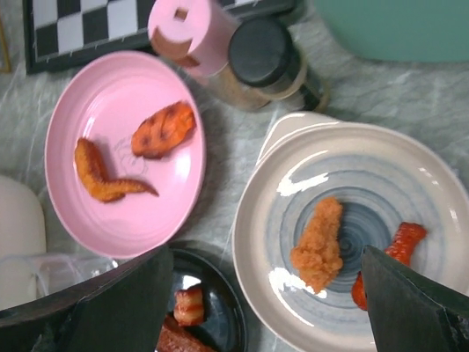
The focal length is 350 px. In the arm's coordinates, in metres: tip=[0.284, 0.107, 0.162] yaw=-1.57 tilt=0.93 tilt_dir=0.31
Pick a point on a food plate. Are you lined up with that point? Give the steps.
Food plate: at (126, 85)
Going straight down, the gripper lands at: (334, 232)
Gap right in the picture ≈ -0.218 m
Gap up in the picture ≈ 0.143 m
Picture right, in the arm's axes = (cos(yaw), sin(yaw)) = (cos(-1.57), sin(-1.57)) = (0.001, -1.000)
Picture up, in the arm's axes = (-sin(yaw), cos(yaw)) = (1.000, 0.001)
Move = gap right × picture right + gap up × picture up = -0.218 × (0.001, -1.000) + 0.143 × (1.000, 0.001) = (0.143, 0.218) m
New position = tip + move = (0.284, 0.107) + (0.143, 0.218) = (0.427, 0.325) m
Length of the move = √(0.143² + 0.218²) = 0.261 m
Lined up (within 0.02 m)? 0.261 ≥ 0.02, so no
